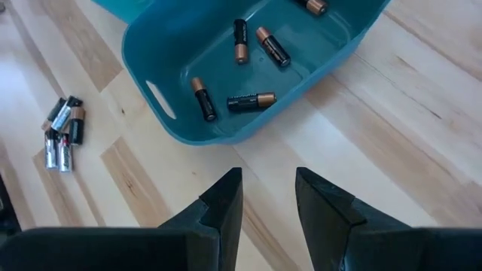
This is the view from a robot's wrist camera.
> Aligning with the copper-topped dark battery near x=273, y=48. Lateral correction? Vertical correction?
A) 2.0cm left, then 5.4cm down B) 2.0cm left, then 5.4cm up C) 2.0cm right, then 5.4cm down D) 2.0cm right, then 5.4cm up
D
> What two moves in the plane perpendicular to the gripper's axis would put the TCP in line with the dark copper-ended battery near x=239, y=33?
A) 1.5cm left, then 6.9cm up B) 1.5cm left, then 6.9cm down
A
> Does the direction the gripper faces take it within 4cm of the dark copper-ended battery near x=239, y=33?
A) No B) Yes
A
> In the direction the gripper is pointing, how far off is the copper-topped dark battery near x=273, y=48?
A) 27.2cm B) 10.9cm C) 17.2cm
C
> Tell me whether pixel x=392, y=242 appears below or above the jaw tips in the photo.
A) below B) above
A
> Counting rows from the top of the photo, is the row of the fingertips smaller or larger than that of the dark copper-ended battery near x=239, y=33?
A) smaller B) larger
B
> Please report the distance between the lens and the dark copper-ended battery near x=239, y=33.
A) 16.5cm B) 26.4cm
B
